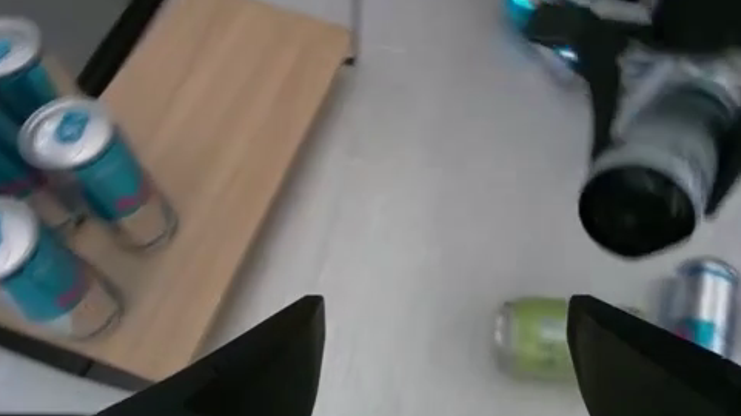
**Question:** How much should the hand move up or down, in its own frame, to line up with the shelf board located at (x=219, y=87) (metres)? Count down as positive.
**Answer:** -0.02

**Question:** Give me the fingertip distance to the silvery canned beverage located at (x=0, y=256). (in metres)
**Answer:** 0.26

**Question:** Which direction, left or right, aligns the end effector with the shelf board located at (x=219, y=87)?
**Answer:** left

